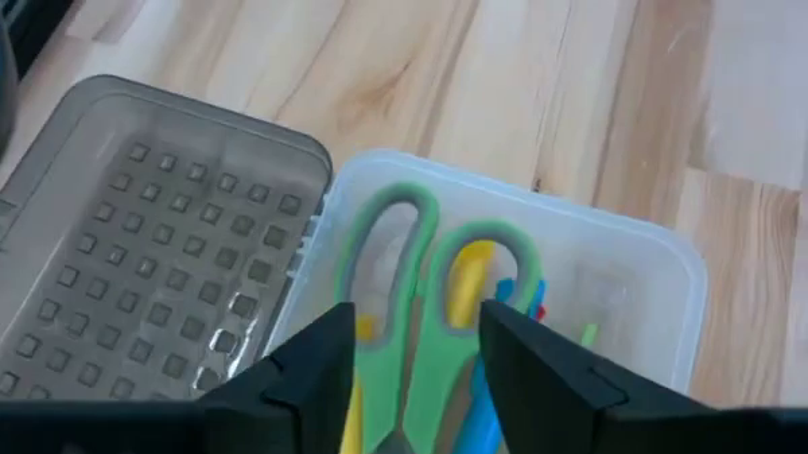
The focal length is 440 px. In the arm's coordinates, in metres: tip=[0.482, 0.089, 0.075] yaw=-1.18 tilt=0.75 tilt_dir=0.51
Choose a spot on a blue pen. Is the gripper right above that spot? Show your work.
Blue pen: at (480, 437)
Spot straight below the gripper: (425, 354)
Offset right in the image ≈ 0.018 m
Offset up in the image ≈ -0.028 m
Image right, in the arm's axes = (cos(yaw), sin(yaw)) = (cos(-1.18), sin(-1.18)) = (0.381, -0.925)
Image up, in the arm's axes = (-sin(yaw), cos(yaw)) = (0.925, 0.381)
Move = offset right · image right + offset up · image up = 0.018 · (0.381, -0.925) + (-0.028) · (0.925, 0.381) = (-0.019, -0.027) m
Target = tip + move = (0.482, 0.089) + (-0.019, -0.027) = (0.463, 0.062) m
Distance to move = √((-0.019)² + (-0.027)²) = 0.033 m
Lined up (within 0.02 m)? 0.033 ≥ 0.02, so no
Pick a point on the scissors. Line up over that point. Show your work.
Scissors: at (447, 348)
Spot straight below the gripper: (425, 354)
Offset right in the image ≈ 0.008 m
Offset up in the image ≈ 0.002 m
Image right, in the arm's axes = (cos(yaw), sin(yaw)) = (cos(-1.18), sin(-1.18)) = (0.381, -0.925)
Image up, in the arm's axes = (-sin(yaw), cos(yaw)) = (0.925, 0.381)
Move = offset right · image right + offset up · image up = 0.008 · (0.381, -0.925) + 0.002 · (0.925, 0.381) = (0.005, -0.007) m
Target = tip + move = (0.482, 0.089) + (0.005, -0.007) = (0.487, 0.082) m
Distance to move = √(0.005² + (-0.007)²) = 0.009 m
Lined up before the move (within 0.02 m)? 0.009 < 0.02, so yes
